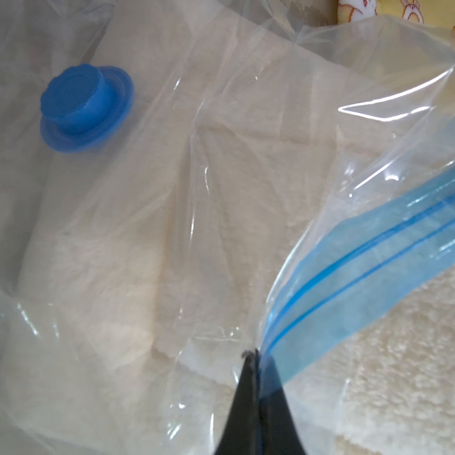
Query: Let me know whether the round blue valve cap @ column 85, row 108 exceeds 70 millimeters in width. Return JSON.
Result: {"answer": false}
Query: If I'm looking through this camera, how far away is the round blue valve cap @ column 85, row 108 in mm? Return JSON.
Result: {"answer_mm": 157}
